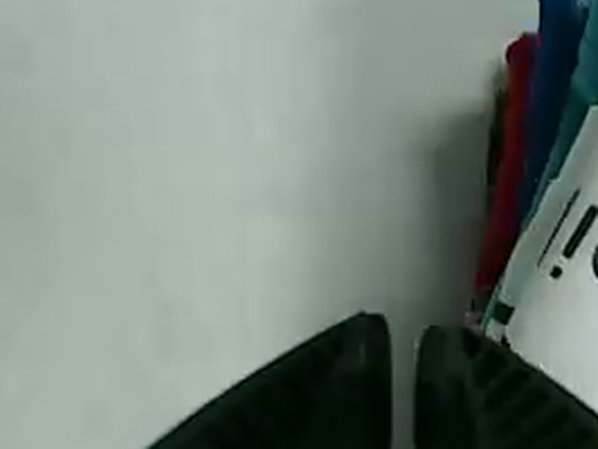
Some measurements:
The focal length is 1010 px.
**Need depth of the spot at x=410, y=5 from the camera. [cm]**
29.0

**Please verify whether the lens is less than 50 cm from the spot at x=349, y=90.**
yes

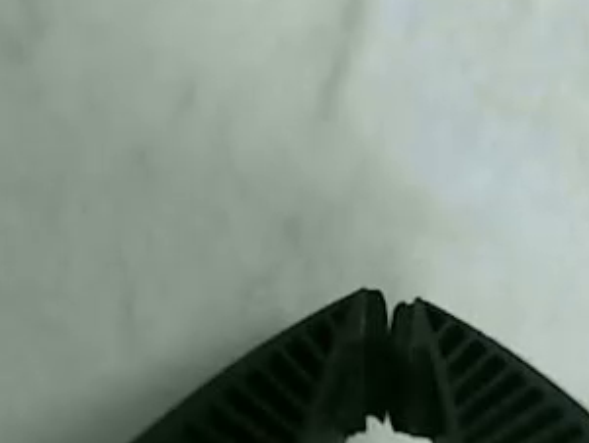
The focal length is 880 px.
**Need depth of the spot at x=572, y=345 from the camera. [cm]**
13.6

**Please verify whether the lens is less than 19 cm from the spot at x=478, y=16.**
yes

